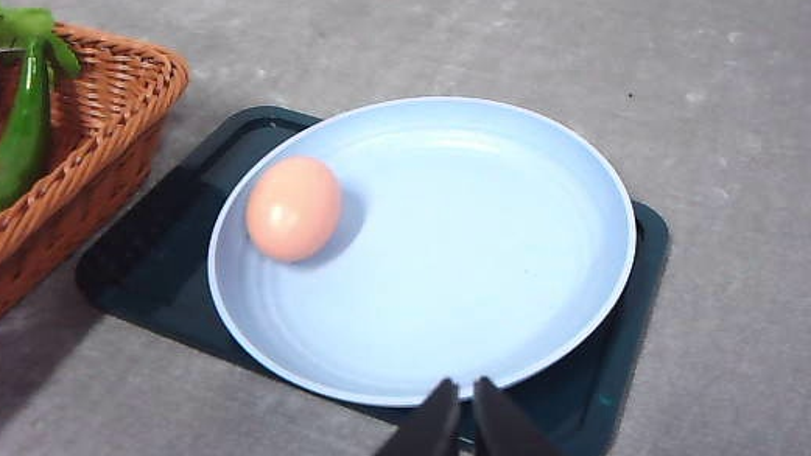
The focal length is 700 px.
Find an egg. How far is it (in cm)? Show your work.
Location: (296, 199)
Opposite edges: (277, 259), (310, 157)
Span in the image = √((310 - 277)² + (259 - 157)²) = 107 px
Real span ≈ 5.4 cm
Distance = focal length · real span / span in the image = 700 · 5.4 / 107 = 35.3 cm
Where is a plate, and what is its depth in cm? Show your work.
Location: (475, 259)
Opposite edges: (208, 280), (634, 220)
Span in the image = √((634 - 208)² + (280 - 220)²) = 430 px
Real span ≈ 19.4 cm
Distance = focal length · real span / span in the image = 700 · 19.4 / 430 = 31.6 cm
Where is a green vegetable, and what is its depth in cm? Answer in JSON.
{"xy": [11, 170], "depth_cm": 35.5}
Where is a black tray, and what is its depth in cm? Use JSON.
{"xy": [143, 271], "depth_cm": 34.9}
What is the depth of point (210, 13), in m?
0.530
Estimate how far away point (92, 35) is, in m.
0.392
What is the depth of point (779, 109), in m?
0.442
